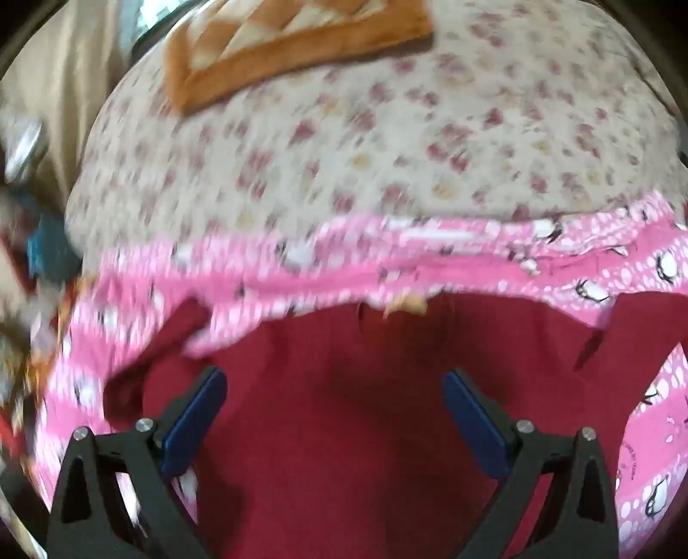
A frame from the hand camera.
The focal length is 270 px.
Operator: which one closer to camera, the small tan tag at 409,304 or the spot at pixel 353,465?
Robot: the spot at pixel 353,465
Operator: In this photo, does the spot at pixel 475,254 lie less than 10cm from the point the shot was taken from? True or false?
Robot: false
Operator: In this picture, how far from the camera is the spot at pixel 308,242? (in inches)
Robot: approximately 12.4in
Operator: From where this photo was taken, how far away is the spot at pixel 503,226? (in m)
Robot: approximately 0.235m
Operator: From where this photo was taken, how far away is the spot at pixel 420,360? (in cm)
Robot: approximately 22.9cm
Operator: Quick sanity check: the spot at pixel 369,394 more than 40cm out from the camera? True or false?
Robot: false
